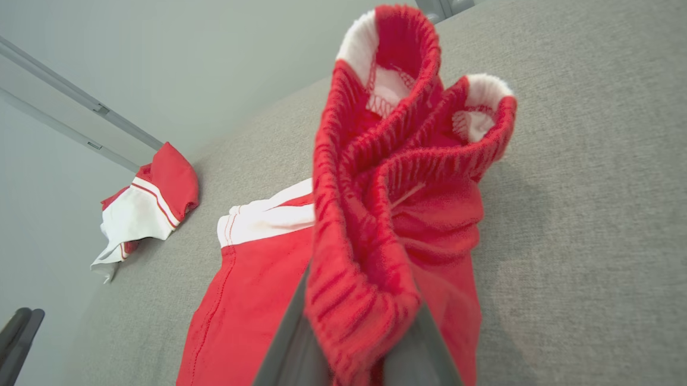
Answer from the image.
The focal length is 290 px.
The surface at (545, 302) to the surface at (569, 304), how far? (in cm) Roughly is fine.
Just about 1 centimetre.
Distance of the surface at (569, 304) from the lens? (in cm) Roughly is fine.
It's 12 centimetres away.
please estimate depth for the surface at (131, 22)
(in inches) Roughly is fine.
It's about 26 inches away.
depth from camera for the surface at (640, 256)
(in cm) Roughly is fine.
It's about 11 centimetres away.
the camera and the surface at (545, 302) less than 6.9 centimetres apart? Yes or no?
No.
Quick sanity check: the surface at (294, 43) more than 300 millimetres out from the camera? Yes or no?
Yes.
